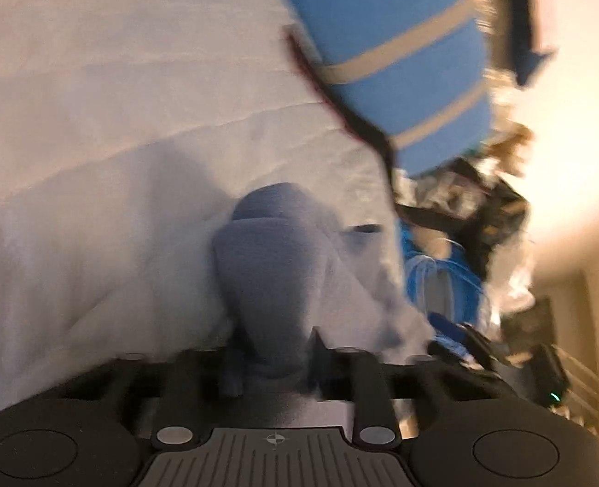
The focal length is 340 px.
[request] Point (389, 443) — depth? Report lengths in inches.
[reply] It's roughly 2.2 inches from the lens.
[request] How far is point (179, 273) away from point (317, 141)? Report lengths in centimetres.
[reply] Around 30.0 centimetres, point to point.
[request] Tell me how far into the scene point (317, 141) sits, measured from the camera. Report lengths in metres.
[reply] Roughly 0.387 metres from the viewpoint.
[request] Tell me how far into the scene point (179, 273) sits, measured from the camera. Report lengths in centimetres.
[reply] Looks like 12.6 centimetres.
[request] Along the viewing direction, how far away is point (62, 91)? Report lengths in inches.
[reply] The depth is 3.4 inches.
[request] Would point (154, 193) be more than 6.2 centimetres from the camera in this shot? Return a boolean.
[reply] true
